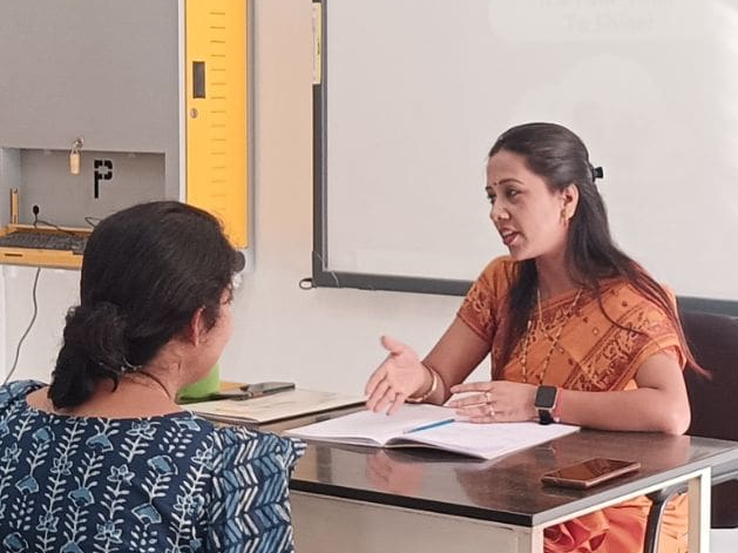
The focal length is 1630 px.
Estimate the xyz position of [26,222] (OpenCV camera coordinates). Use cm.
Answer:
(-98, -15, 462)

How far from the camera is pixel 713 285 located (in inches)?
150

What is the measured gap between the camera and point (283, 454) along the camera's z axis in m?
1.83

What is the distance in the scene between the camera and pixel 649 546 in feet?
8.34

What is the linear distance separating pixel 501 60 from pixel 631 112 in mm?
358

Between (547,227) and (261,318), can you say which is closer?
(547,227)

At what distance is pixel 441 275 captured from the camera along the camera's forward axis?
13.6 feet

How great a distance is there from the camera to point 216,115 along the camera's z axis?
4.34 metres

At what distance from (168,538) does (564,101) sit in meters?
2.45

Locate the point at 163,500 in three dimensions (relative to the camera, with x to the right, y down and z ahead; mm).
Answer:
(-217, 237, 1716)

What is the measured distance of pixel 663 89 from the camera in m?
3.83

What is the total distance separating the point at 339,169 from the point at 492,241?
479mm

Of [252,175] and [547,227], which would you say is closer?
[547,227]

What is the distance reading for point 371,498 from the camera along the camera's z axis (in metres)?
2.11

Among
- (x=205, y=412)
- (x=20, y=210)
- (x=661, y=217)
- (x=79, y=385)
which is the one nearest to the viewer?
(x=79, y=385)

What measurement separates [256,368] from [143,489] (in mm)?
2853

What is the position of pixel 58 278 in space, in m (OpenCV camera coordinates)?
(-0.95, 0.01, 4.95)

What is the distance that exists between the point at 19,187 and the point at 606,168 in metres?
1.72

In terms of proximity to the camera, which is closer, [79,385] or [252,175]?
[79,385]

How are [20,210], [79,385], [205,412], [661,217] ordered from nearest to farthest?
[79,385] < [205,412] < [661,217] < [20,210]

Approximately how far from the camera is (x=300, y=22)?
4.36 meters

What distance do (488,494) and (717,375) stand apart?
1.16 m

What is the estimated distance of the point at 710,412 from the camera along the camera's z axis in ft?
10.3
